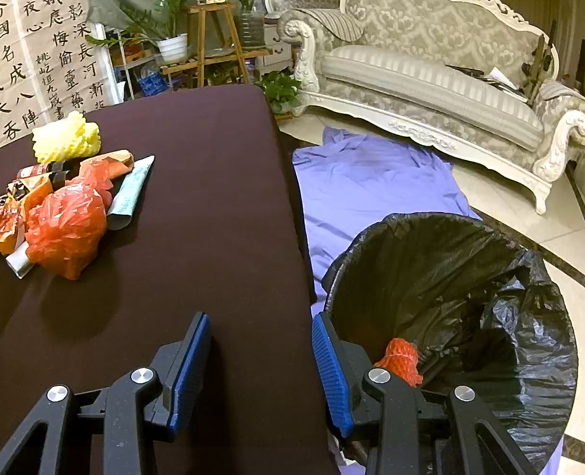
Estimate the camera's range to the point at [142, 56].
1. 11 inches
2. 17 inches
3. 47 inches
4. 29 inches
Answer: 3
Looking at this photo, would you say the point at [180, 47] is nearer to the camera than the point at [170, 415]?
1. No
2. Yes
Answer: 1
Tell me how far into the scene the point at [140, 191] sits, measured from the camera.
1. 8 inches
2. 4 inches
Answer: 1
Has the point at [501, 219] got more than 20 inches of space between it and the camera?
1. No
2. Yes
Answer: 2
Nearer to camera: the point at [22, 157], or the point at [382, 89]?
1. the point at [22, 157]
2. the point at [382, 89]
Answer: 1
Estimate the distance that separates the point at [22, 157] and the point at [180, 47].
1. 45 inches
2. 81 inches
Answer: 1
